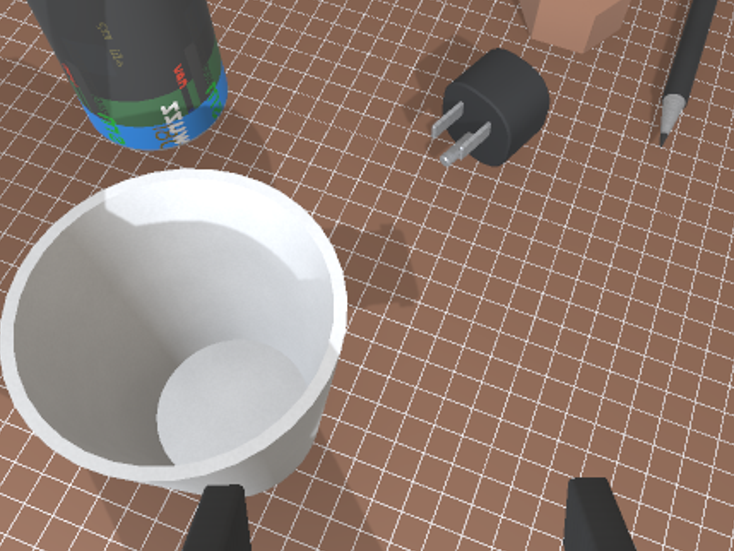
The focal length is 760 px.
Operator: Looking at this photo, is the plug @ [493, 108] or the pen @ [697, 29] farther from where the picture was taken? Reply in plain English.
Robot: In terms of distance to the camera, between the plug @ [493, 108] and the pen @ [697, 29] the larger belongs to the pen.
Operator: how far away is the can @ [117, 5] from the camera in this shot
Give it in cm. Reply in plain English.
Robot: The can @ [117, 5] lies at roughly 22.5 cm from the camera.
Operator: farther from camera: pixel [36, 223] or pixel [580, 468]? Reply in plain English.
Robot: From the camera's viewpoint, the farther of pixel [36, 223] and pixel [580, 468] is pixel [36, 223].
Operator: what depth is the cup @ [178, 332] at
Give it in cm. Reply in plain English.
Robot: The z-distance from the camera to the cup @ [178, 332] is 23.6 cm.
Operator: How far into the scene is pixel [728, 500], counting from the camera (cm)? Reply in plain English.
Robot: The scene depth at pixel [728, 500] is 22.7 cm.
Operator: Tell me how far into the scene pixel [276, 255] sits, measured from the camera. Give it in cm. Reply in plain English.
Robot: The photo places pixel [276, 255] at a depth of 20.3 cm.
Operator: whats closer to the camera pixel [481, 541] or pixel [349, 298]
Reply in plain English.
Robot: Looking at pixel [481, 541] and pixel [349, 298], what sits nearer the lens is pixel [481, 541].
